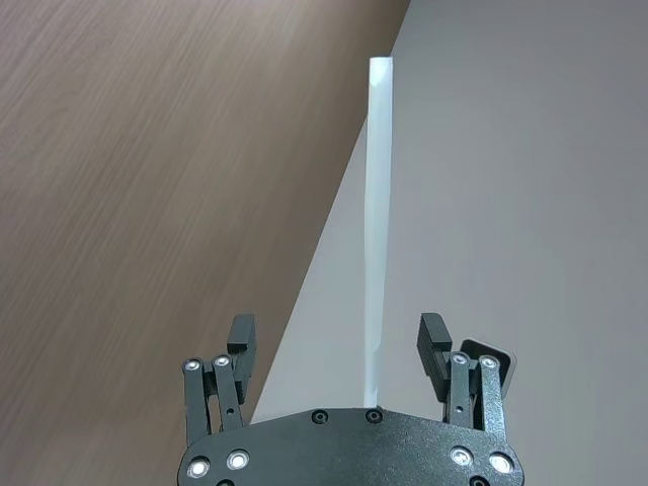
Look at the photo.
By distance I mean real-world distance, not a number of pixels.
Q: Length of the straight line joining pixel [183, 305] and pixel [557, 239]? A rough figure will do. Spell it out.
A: sixty-six centimetres
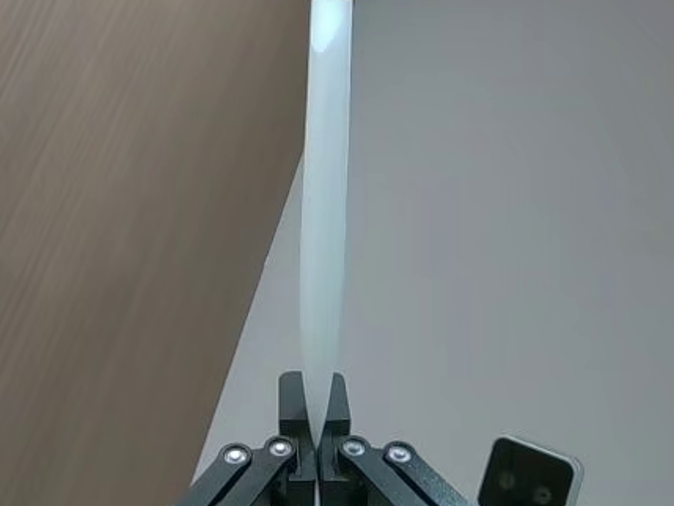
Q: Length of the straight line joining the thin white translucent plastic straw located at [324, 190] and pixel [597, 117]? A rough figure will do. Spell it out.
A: seventy-six centimetres
